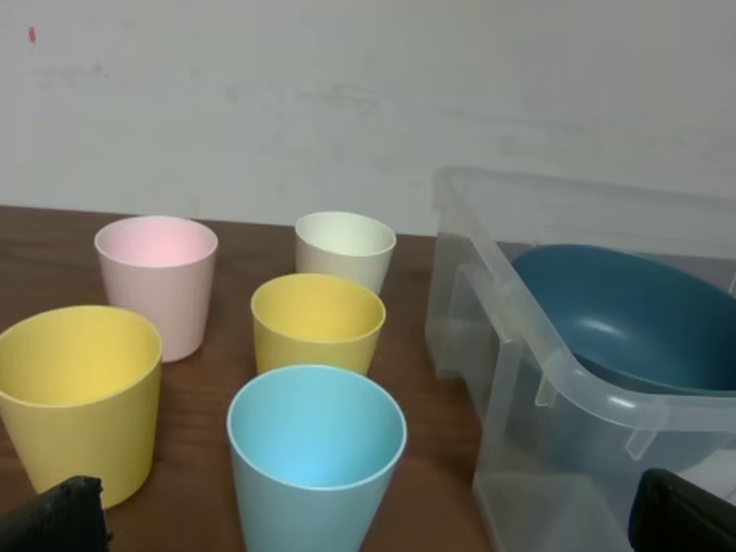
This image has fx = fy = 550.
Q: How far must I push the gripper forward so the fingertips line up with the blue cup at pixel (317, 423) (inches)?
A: 6.0
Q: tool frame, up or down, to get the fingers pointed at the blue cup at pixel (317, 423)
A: down
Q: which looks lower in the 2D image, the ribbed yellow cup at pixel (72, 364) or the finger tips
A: The finger tips
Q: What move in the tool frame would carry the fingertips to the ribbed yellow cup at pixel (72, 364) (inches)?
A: left by 6.0, down by 3.3 and forward by 7.0
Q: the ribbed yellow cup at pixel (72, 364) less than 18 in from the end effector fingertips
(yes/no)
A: Yes
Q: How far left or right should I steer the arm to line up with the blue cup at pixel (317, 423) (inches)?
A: left by 0.8
